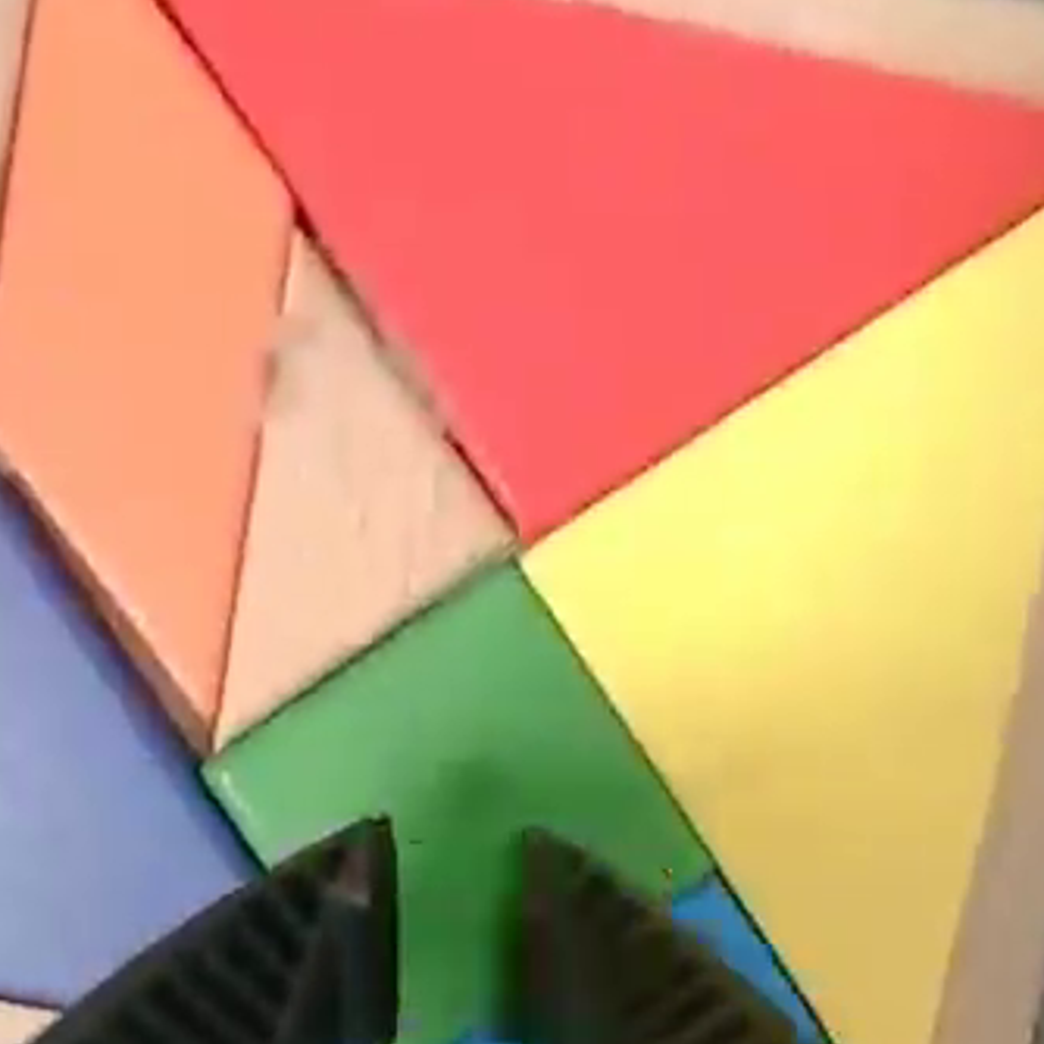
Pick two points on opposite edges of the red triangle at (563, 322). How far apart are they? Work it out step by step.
Physical size ≈ 5.0 cm
Edge pixels: (520, 525), (629, 18)
Size in the image = √((629 - 520)² + (525 - 18)²) = 519 px
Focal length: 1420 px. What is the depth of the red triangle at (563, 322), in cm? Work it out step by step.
Distance = focal length · physical size / size in the image = 1420 · 5.0 / 519 = 13.7 cm
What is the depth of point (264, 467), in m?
0.139
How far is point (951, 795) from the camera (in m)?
0.141
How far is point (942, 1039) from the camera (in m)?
0.142
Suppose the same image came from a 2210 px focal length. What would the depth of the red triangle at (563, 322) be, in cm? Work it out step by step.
Distance = focal length · physical size / size in the image = 2210 · 5.0 / 519 = 21.3 cm
